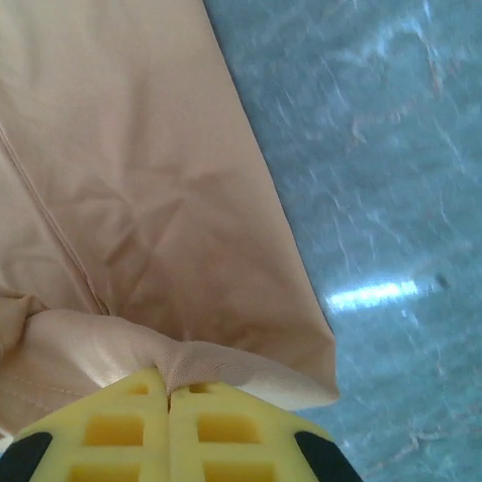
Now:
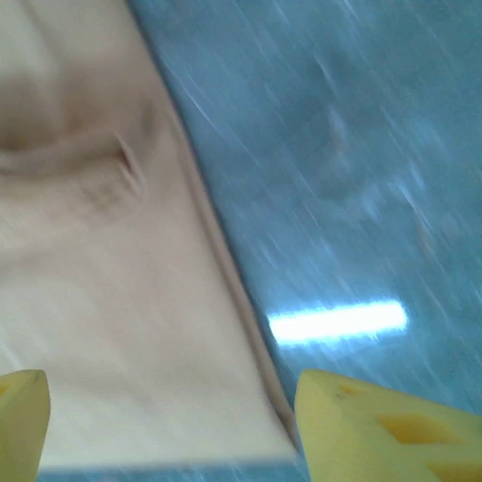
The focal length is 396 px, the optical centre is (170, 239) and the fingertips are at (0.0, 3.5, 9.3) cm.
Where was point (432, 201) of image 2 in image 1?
[440, 27]
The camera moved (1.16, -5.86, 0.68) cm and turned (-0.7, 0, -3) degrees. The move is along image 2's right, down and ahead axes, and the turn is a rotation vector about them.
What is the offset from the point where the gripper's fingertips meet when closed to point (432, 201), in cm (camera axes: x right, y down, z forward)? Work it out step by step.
Same point in image 1: (440, 27)
Lens distortion: small
With the camera's turn undone = (440, 27) rotated by (0.7, 0, 3) degrees = (453, 35)
Disparity in y = 35 - 201 = -166 px
Pixels from centre = 35 - 239 = -204 px
Depth = (focal length * move down - pixels from centre * move ahead) / disparity = (396 * (-5.86) - (-204) * 0.68) / (-166) = (-2320.56 - (-138.72)) / (-166) = -2181.84 / (-166) = 13.1 cm
Right of the camera = (x - centre x) * depth / focal length = (432 - 170) * 13.1 / 396 = 8.7 cm
Down from the camera = (y - centre y) * depth / focal length = (201 - 239) * 13.1 / 396 = -1.3 cm
From the fingertips = (right, down, depth) - fingertips = (8.7, -1.3, 13.1) - (0.0, 3.5, 9.3) = (8.7, -4.8, 3.8) cm
Is that point where the fingertips would close? no
